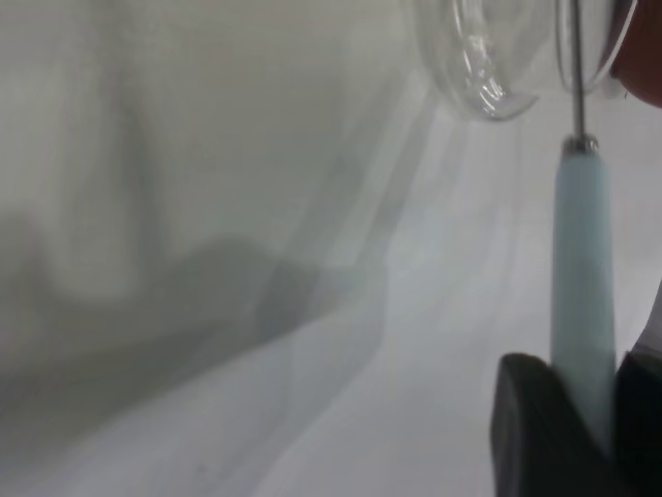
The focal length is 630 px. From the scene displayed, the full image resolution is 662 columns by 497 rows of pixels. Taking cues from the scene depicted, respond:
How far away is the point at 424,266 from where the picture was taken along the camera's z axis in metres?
0.171

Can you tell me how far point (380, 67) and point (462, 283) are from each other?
0.092m

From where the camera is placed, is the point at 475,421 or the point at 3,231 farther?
the point at 475,421

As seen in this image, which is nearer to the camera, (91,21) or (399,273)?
(91,21)

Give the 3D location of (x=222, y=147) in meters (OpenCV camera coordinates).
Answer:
(-0.018, -0.017, 0.097)

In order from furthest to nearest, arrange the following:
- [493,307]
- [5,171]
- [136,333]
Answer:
[493,307] > [136,333] > [5,171]

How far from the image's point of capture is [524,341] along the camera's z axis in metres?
0.281

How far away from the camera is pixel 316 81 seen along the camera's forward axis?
110mm

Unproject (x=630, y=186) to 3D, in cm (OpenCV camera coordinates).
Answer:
(17.3, -4.1, 37.9)

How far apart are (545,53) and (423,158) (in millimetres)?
73

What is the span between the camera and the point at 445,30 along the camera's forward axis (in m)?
0.141

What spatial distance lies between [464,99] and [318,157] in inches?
2.31

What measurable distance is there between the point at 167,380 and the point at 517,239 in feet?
0.526

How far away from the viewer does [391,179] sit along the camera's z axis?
142 millimetres

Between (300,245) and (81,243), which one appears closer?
(81,243)

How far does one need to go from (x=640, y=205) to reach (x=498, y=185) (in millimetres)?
282

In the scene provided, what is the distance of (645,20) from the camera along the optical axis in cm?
23.0

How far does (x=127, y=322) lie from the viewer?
0.302ft

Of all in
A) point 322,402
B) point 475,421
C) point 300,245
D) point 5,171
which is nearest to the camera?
point 5,171

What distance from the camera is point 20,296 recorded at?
0.252 feet

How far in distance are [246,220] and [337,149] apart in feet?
0.085

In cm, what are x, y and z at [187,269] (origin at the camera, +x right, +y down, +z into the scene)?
(-2.3, 0.2, 9.8)

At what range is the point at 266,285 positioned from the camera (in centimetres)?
11.6
